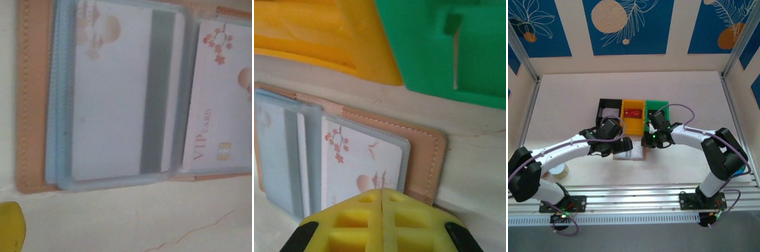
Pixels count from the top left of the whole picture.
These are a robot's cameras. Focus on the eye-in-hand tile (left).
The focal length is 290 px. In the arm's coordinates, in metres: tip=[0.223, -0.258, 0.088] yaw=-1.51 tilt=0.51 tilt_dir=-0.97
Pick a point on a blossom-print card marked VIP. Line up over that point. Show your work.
Blossom-print card marked VIP: at (232, 101)
Spot straight below the gripper: (105, 157)
Offset right in the image ≈ 0.078 m
Offset up in the image ≈ 0.021 m
Image right, in the arm's axes = (cos(yaw), sin(yaw)) = (cos(-1.51), sin(-1.51)) = (0.061, -0.998)
Image up, in the arm's axes = (-sin(yaw), cos(yaw)) = (0.998, 0.061)
Move = offset right × image right + offset up × image up = 0.078 × (0.061, -0.998) + 0.021 × (0.998, 0.061) = (0.026, -0.077) m
New position = tip + move = (0.223, -0.258) + (0.026, -0.077) = (0.249, -0.335) m
Distance to move = √(0.026² + (-0.077)²) = 0.081 m
Lined up before the move (within 0.02 m)? 0.081 ≥ 0.02, so no
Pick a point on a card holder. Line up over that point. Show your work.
Card holder: at (34, 79)
Spot straight below the gripper: (105, 157)
Offset right in the image ≈ -0.031 m
Offset up in the image ≈ 0.040 m
Image right, in the arm's axes = (cos(yaw), sin(yaw)) = (cos(-1.51), sin(-1.51)) = (0.061, -0.998)
Image up, in the arm's axes = (-sin(yaw), cos(yaw)) = (0.998, 0.061)
Move = offset right × image right + offset up × image up = -0.031 × (0.061, -0.998) + 0.040 × (0.998, 0.061) = (0.038, 0.033) m
New position = tip + move = (0.223, -0.258) + (0.038, 0.033) = (0.261, -0.225) m
Distance to move = √(0.038² + 0.033²) = 0.050 m
Lined up before the move (within 0.02 m)? 0.050 ≥ 0.02, so no
